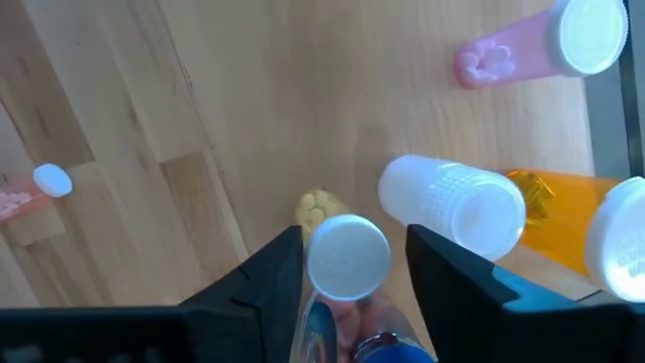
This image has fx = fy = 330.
Should I advise someone starting from the pink bottle at (27, 195) to search to the left in the image for the white cap at (348, 248)?
no
In the camera view, does sliding the pink bottle at (27, 195) toward the white cap at (348, 248) mean moving it left or right?
right
